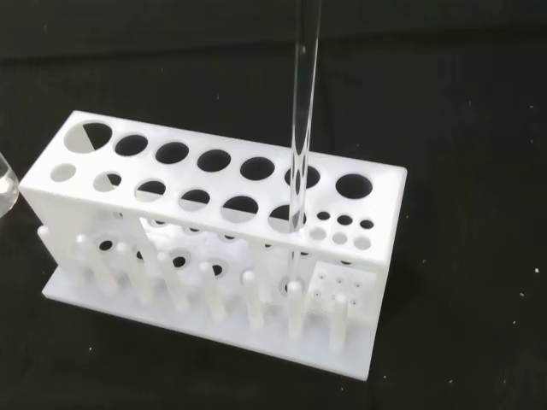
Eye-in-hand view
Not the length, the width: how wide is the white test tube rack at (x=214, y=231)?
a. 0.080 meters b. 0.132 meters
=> b
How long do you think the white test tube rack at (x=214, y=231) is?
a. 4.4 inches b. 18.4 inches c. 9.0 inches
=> c
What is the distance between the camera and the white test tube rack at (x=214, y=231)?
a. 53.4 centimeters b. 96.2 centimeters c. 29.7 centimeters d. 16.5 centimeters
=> c
